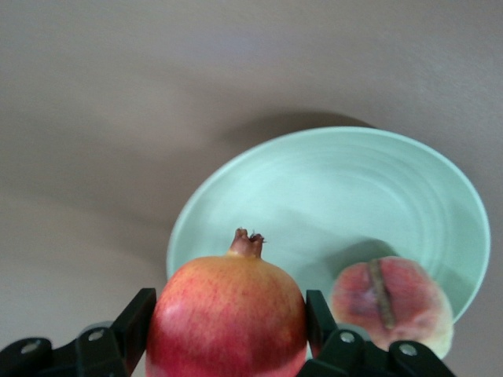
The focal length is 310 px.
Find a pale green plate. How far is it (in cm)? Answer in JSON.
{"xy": [335, 196], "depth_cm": 21.7}
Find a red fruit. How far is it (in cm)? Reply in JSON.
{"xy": [229, 316], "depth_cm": 11.5}
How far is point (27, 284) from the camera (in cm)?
26.4
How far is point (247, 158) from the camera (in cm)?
18.6
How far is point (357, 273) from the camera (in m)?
0.220
